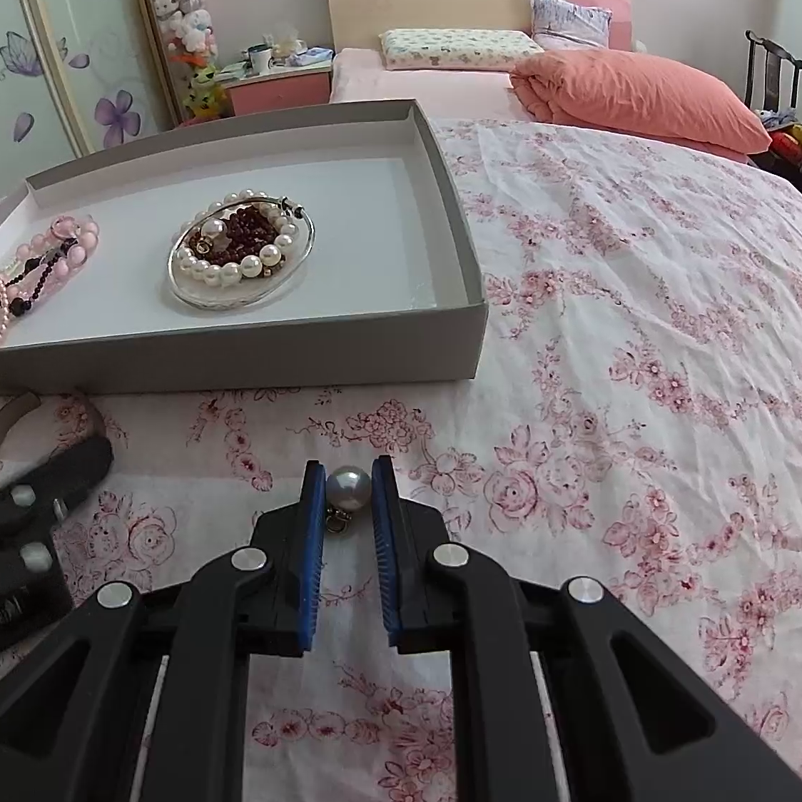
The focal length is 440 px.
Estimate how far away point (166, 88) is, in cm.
179.6
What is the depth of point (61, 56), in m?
1.02
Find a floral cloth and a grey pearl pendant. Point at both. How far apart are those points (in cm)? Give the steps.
Floral cloth: at (684, 419), depth ≈ 12.7 cm
Grey pearl pendant: at (347, 486), depth ≈ 11.9 cm
Gap across the image ≈ 12.5 cm
Depth gap = 12.7 − 11.9 = 0.8 cm
Straight-line distance = √(gap across the image² + depth gap²) = √(12.5² + 0.8²) = 12.5 cm
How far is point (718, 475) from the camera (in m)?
0.11
